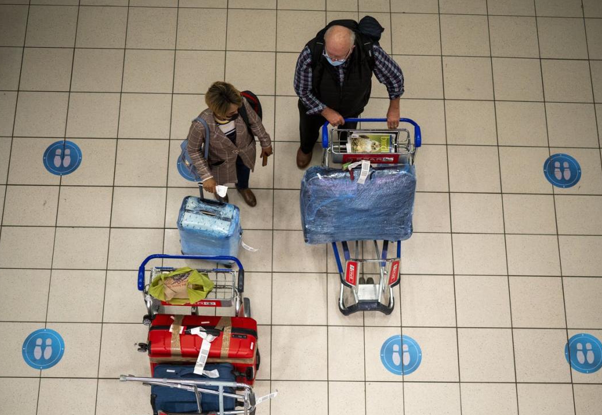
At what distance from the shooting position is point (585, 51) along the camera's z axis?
16.8 ft

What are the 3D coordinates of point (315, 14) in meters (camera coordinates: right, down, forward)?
(0.14, -1.90, 5.19)

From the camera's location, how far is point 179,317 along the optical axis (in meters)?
3.67

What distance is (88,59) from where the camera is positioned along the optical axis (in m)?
5.02

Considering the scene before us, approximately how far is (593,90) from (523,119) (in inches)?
30.7

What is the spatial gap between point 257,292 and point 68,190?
190cm

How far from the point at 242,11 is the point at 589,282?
13.3ft

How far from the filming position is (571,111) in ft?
16.2

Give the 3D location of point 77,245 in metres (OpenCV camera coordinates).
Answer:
(-1.90, 0.32, 4.45)

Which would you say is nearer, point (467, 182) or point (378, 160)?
point (378, 160)

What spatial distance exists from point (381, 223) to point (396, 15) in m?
2.53

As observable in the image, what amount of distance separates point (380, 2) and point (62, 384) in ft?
14.7

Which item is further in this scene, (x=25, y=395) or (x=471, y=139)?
(x=471, y=139)

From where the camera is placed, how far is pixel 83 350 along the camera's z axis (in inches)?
165

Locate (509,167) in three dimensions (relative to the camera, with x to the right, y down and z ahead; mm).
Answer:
(1899, -361, 4739)

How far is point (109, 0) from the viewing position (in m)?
5.21

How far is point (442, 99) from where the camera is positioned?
16.2ft

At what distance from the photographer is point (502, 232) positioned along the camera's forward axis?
4541 mm

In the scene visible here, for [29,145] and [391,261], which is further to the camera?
[29,145]

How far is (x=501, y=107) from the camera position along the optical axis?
493 cm

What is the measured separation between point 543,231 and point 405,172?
187 centimetres
